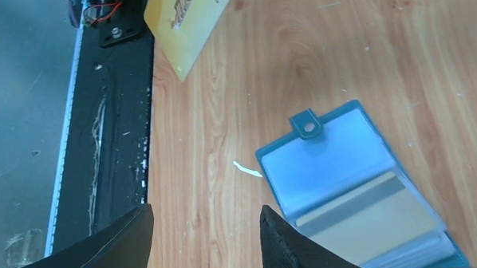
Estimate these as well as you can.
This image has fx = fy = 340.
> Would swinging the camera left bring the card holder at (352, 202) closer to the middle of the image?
no
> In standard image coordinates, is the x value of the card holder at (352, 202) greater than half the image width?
yes
